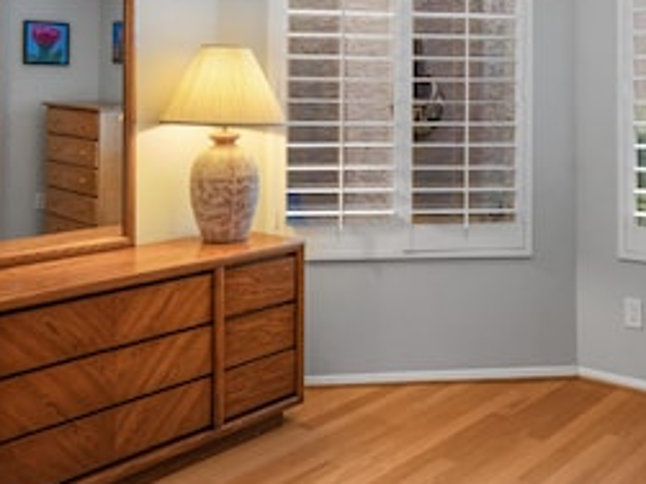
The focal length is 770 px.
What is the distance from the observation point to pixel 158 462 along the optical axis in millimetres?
2822

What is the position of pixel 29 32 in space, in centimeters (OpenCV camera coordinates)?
(-103, -75, 280)

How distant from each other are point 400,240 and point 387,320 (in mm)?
381

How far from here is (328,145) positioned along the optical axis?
345 centimetres

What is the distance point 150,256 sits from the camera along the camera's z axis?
2971 mm

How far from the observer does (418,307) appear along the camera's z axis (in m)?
3.64

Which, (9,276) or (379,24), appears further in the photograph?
(379,24)

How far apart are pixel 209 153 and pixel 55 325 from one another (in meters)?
0.93

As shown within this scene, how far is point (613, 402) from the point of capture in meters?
3.37

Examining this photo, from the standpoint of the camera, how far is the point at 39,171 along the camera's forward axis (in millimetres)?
2852

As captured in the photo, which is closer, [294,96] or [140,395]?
[140,395]

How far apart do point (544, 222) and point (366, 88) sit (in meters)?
1.06

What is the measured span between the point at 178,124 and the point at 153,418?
1.17 meters

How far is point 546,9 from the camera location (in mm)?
3464

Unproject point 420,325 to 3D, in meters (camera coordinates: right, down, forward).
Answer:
(0.47, 0.38, 3.66)

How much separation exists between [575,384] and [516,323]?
39 centimetres

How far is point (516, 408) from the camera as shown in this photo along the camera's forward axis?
11.0 ft

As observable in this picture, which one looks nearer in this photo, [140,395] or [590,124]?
[140,395]

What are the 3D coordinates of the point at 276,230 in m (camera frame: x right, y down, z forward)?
(-0.20, -0.06, 3.57)

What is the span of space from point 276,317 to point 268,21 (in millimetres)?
1321

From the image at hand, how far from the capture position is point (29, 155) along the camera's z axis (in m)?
2.82
